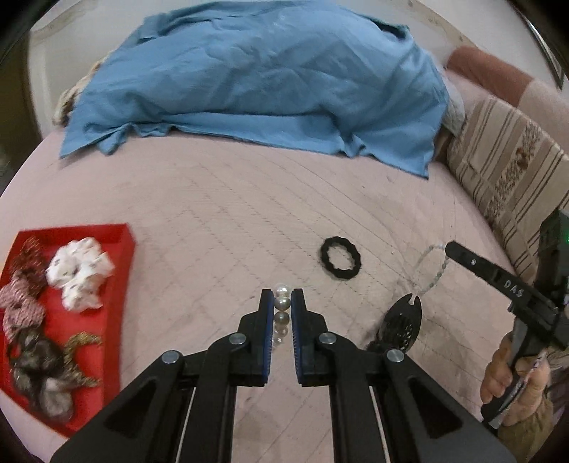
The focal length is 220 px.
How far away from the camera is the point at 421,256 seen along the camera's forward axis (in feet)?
0.959

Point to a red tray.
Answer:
(119,246)

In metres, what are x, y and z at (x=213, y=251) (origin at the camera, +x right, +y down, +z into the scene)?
(-0.079, 0.015, 0.241)

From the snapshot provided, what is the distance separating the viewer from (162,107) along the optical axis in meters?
0.360

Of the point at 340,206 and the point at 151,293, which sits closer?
the point at 151,293

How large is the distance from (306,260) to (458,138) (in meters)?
0.675

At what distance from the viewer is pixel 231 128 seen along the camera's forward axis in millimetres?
408

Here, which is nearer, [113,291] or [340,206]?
[113,291]

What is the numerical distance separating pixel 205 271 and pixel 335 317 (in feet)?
0.484

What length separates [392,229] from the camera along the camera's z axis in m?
0.318

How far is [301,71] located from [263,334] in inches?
18.38

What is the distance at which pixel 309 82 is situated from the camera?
0.366 m

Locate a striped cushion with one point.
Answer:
(508,178)

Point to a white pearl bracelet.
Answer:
[282,303]

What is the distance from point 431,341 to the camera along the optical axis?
0.206m

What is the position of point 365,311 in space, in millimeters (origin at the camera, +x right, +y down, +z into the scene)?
(94, 83, 226)

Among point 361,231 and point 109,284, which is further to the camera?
point 361,231

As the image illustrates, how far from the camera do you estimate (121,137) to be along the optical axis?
0.339 metres

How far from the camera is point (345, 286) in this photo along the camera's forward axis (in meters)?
0.243

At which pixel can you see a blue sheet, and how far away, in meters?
(256, 82), 0.361 meters

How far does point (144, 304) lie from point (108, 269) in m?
0.055

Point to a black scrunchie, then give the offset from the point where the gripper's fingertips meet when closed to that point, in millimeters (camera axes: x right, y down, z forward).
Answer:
(340, 262), offset (72, -5, 133)
